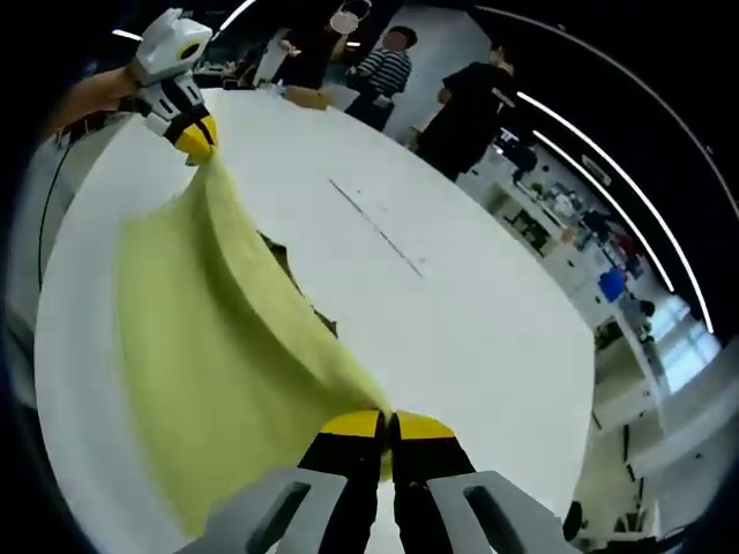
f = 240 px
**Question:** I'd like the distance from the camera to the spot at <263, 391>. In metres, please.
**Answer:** 0.145 m

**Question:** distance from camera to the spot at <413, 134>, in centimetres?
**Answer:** 236.3 cm

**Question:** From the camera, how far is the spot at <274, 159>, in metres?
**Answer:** 0.418 m

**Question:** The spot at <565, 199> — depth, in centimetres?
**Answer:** 409.7 cm

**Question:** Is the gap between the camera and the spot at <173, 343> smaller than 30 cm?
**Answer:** yes

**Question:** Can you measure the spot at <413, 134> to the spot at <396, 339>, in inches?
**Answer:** 112.9 in

